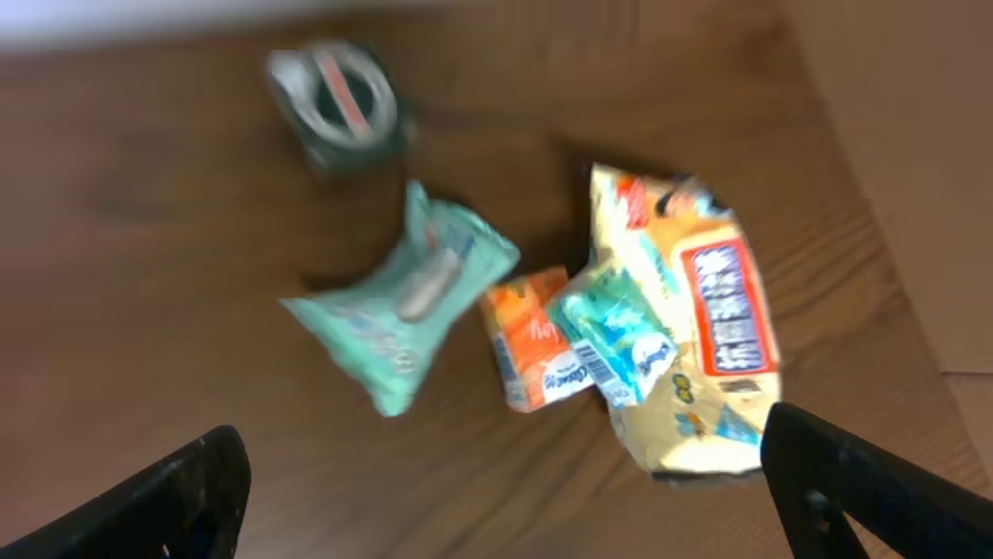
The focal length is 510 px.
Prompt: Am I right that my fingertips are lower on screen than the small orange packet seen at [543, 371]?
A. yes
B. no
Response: A.

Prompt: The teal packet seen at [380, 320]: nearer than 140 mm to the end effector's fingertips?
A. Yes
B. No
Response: B.

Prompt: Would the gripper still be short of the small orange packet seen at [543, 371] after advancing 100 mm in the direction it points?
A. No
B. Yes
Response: B.

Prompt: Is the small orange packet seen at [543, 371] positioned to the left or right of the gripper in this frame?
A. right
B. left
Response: A.

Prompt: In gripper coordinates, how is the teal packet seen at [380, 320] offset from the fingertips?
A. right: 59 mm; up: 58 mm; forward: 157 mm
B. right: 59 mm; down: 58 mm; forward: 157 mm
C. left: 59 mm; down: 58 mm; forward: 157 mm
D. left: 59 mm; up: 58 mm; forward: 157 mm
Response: C.

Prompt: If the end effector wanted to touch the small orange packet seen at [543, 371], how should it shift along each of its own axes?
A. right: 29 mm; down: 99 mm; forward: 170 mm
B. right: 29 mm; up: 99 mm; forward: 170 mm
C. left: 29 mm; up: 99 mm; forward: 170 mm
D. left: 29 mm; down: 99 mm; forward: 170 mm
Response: A.

